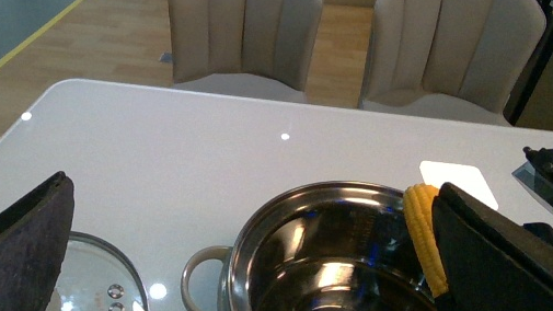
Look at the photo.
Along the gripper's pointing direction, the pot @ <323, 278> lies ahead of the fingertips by 20 centimetres.
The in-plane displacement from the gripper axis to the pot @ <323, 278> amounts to 10 centimetres to the right and 29 centimetres down.
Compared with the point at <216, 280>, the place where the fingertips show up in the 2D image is higher.
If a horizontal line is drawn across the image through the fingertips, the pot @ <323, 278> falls below it.
